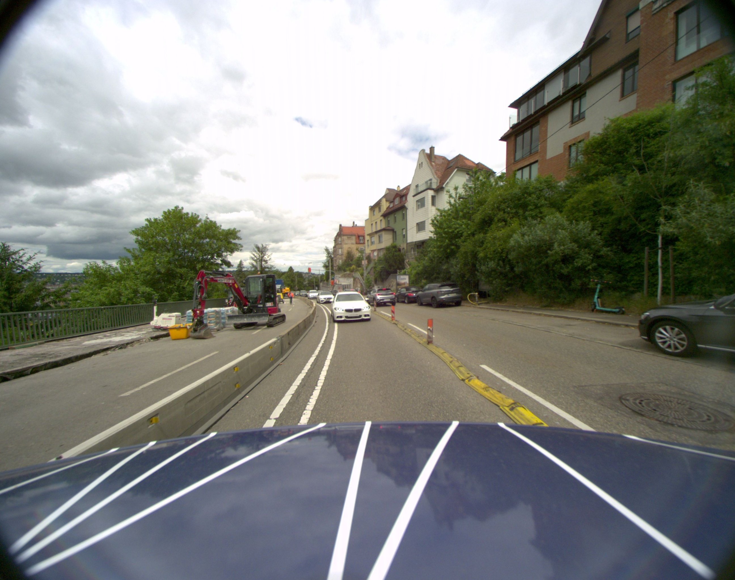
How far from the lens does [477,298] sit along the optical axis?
17.9 metres

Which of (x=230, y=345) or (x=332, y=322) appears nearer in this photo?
(x=230, y=345)

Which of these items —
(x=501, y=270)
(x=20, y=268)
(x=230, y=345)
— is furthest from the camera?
(x=20, y=268)

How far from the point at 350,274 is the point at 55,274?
138 ft

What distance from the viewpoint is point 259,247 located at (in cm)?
7991

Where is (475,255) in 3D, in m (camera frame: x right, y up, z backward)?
(7.11, 2.47, -17.20)

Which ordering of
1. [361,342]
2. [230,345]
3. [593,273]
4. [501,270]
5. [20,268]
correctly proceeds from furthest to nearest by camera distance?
[20,268] > [501,270] > [593,273] > [230,345] > [361,342]

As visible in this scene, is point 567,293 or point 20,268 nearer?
point 567,293

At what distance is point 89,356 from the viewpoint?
740cm

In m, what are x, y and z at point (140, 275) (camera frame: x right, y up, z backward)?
(-19.56, 1.47, -22.08)

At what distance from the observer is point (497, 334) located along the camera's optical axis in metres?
8.26

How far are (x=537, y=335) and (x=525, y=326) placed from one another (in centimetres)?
137

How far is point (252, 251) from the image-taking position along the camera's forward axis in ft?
262

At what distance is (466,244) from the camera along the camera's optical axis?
57.6ft

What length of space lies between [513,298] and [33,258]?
110ft

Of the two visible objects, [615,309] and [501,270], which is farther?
[501,270]

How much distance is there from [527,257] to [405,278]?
14951mm

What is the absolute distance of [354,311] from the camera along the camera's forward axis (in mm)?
12182

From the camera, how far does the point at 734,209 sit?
5348mm

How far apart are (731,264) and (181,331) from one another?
15820 mm

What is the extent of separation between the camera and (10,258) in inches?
725

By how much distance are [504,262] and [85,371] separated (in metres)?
17.9

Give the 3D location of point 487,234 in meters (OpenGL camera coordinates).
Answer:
(7.90, 3.86, -17.20)
